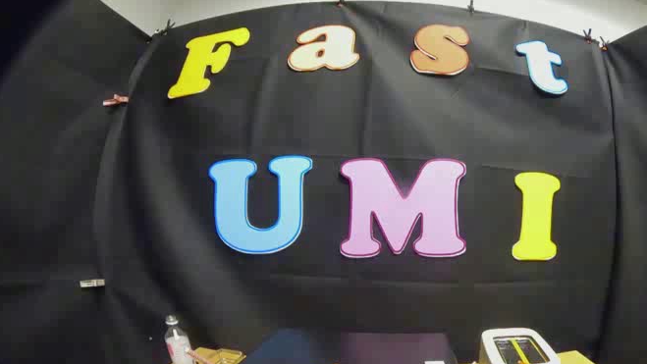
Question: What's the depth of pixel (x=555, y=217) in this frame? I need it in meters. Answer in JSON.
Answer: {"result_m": 0.784}

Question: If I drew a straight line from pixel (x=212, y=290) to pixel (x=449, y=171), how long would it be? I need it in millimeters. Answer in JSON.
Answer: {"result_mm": 803}

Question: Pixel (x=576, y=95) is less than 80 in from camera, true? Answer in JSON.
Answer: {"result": true}

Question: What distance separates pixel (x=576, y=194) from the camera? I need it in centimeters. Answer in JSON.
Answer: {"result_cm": 78.7}

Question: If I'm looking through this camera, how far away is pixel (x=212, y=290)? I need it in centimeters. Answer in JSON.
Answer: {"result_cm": 87.8}

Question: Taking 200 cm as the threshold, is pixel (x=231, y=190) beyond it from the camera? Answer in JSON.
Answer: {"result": false}

